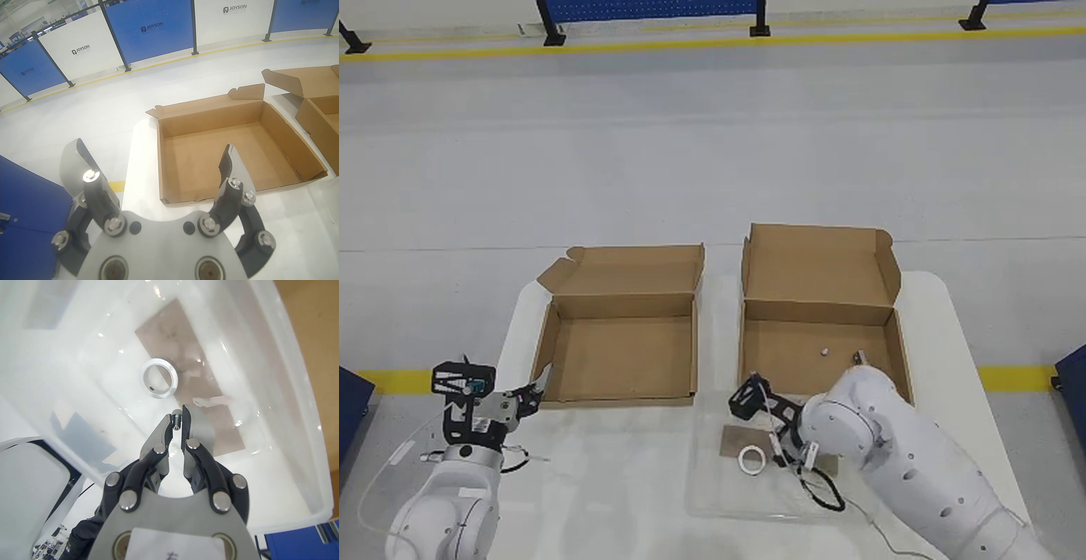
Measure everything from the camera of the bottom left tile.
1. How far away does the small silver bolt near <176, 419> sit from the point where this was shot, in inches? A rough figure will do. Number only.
5
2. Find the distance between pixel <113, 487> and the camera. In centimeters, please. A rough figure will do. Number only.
7
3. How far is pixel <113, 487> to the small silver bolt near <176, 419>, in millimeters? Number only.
77
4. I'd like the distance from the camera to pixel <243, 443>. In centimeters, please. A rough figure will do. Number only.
19
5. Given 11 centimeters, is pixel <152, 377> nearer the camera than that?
No.
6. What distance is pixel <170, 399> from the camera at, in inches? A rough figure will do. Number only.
7
